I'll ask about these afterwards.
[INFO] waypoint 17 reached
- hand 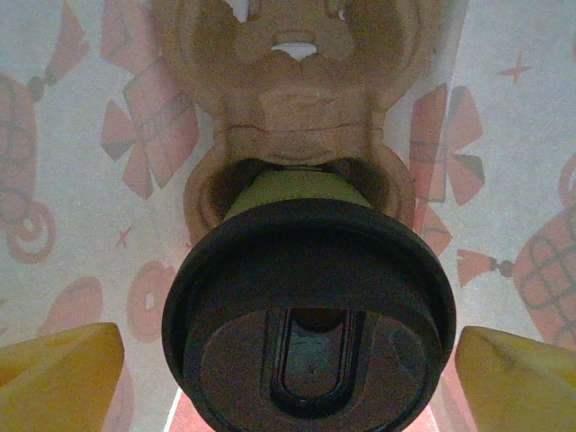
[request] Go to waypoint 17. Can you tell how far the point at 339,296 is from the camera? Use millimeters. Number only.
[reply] 77
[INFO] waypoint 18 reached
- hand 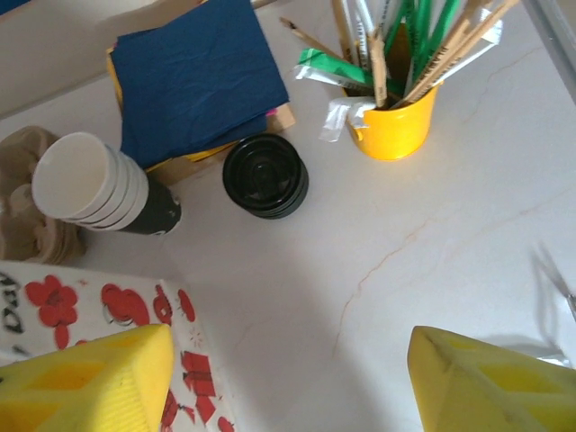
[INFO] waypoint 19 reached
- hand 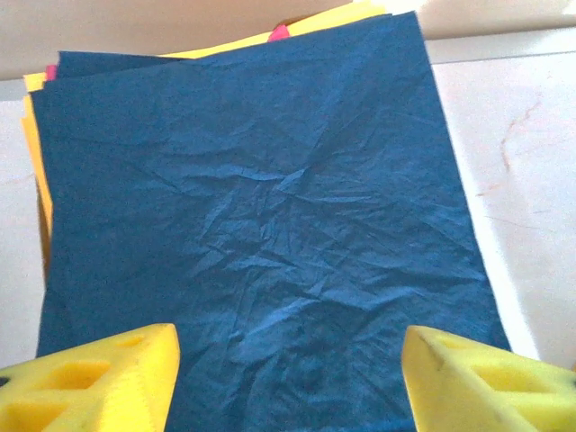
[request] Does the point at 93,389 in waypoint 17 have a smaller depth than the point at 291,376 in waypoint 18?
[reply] yes
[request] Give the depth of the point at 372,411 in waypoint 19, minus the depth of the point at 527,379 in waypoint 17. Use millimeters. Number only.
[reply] 87
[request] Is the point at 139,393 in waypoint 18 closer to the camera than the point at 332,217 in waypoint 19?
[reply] yes
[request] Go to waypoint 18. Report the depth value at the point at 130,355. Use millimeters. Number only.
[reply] 73
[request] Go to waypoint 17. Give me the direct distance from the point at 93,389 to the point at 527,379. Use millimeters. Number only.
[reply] 94
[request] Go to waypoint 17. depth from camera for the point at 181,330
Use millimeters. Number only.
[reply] 95
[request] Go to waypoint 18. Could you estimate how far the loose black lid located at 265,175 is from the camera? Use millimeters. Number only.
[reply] 403
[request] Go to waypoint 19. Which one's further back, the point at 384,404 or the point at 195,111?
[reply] point at 195,111
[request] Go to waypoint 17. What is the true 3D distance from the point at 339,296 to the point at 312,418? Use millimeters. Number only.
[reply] 41
